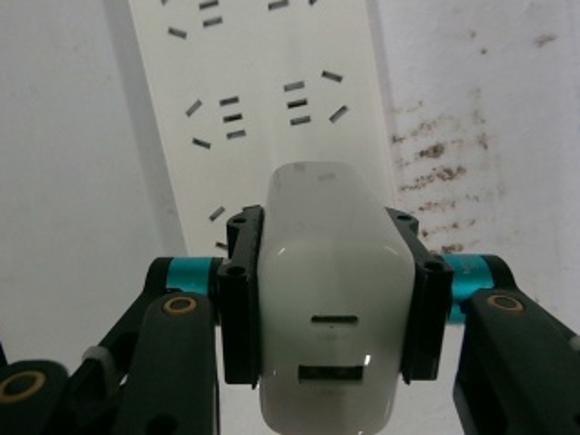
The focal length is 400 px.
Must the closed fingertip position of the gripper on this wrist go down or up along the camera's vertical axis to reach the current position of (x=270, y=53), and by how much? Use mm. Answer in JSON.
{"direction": "up", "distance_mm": 67}

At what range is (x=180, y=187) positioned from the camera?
0.514ft

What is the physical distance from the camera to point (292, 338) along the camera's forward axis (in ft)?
0.259

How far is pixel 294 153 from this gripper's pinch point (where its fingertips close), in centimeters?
4.8

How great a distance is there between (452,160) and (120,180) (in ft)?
0.503

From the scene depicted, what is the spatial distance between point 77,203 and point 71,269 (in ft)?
0.114

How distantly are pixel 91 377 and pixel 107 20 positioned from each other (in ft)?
0.561

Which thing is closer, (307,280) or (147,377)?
(147,377)

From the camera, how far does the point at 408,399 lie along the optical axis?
0.628 feet

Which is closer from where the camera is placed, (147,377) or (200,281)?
(147,377)

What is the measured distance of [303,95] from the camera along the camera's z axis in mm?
146

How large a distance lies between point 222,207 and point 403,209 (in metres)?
0.080

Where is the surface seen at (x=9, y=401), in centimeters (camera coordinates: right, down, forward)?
(-3.7, 2.4, 5.1)

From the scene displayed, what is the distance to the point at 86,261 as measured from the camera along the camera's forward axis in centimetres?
19.8

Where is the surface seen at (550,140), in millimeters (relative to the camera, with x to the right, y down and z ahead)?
(108, -32, 166)

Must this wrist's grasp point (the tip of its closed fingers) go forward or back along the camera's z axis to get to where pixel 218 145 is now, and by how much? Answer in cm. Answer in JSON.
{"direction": "forward", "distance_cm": 4.0}

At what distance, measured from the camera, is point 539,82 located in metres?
0.163

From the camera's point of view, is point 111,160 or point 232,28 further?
point 111,160

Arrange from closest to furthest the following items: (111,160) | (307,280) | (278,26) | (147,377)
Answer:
(147,377) → (307,280) → (278,26) → (111,160)

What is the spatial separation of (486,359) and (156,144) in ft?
0.536

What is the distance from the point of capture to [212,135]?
15.2cm

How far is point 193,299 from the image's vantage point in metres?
0.072

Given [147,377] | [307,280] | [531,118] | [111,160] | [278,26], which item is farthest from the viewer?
[111,160]

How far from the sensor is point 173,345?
0.060m

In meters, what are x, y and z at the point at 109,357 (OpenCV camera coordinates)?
(-0.031, 0.024, 0.066)

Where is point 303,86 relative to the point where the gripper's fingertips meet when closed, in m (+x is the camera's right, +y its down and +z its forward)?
(0.000, -0.055, 0.033)
